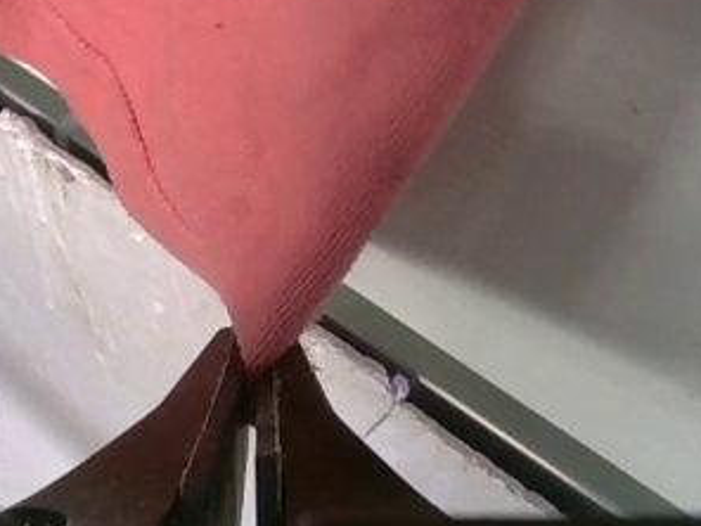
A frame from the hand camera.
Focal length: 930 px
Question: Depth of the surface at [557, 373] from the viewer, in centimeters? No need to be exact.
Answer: 15 cm

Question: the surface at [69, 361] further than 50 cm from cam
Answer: no

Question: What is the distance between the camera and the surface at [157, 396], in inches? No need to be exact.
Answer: 11 in

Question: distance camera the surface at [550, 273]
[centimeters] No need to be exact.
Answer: 14 cm

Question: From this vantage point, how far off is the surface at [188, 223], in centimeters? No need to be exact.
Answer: 16 cm

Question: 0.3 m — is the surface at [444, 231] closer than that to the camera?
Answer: yes

